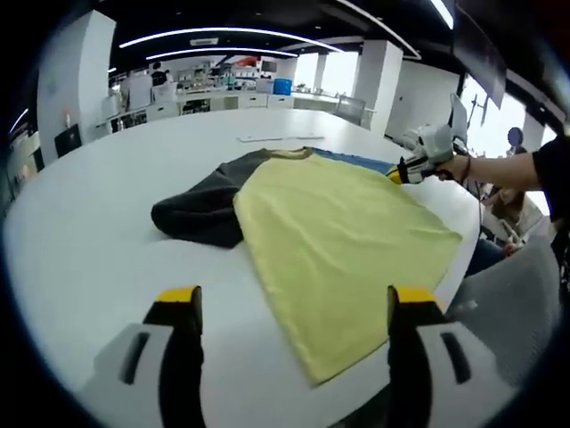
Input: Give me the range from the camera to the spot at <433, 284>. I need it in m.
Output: 0.195 m
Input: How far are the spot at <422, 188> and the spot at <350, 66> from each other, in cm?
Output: 543.6 cm
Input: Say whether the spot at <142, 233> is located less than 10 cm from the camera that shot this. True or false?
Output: false
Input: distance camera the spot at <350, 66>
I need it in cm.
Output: 393.5 cm
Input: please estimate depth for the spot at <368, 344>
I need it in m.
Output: 0.137 m
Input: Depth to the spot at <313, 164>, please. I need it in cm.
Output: 42.6 cm
